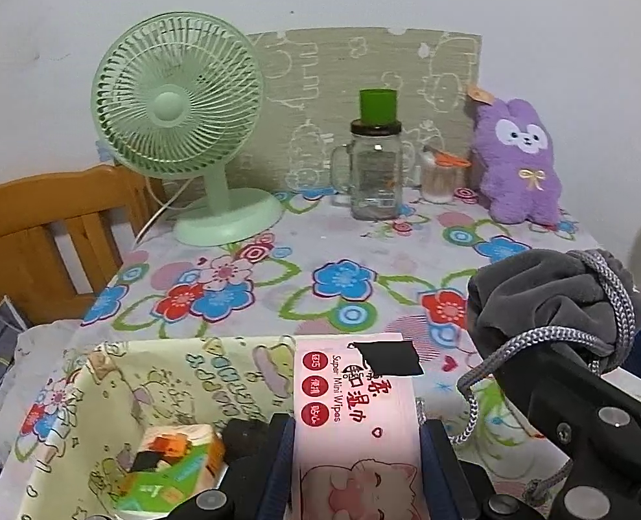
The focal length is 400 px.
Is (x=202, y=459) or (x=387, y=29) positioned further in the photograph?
(x=387, y=29)

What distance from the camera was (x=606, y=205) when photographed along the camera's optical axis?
0.683 metres

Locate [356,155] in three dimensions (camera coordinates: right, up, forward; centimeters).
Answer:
(4.7, 14.7, 54.1)

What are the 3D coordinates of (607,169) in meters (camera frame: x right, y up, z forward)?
(0.570, 0.210, 0.645)

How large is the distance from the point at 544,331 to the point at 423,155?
0.575 m

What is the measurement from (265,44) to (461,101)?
0.337 meters

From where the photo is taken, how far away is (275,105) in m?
0.637

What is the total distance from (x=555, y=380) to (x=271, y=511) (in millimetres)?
76

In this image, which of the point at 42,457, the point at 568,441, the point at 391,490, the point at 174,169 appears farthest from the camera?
the point at 174,169

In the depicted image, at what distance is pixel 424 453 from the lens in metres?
0.099

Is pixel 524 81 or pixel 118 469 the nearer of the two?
pixel 118 469

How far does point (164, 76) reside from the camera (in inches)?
15.53

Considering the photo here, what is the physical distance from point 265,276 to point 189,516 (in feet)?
1.350

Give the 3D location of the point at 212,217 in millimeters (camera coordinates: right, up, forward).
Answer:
(-162, 66, 587)

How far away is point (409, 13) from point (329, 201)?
347 mm

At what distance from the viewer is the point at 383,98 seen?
0.504m

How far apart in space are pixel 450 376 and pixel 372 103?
0.368 m

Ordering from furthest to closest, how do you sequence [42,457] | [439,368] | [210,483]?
[439,368] → [210,483] → [42,457]

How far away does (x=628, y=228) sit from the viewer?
700 mm

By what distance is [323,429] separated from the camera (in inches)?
4.46

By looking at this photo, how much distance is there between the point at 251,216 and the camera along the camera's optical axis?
579 mm

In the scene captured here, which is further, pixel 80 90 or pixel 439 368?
pixel 80 90

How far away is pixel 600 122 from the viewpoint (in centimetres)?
59.8
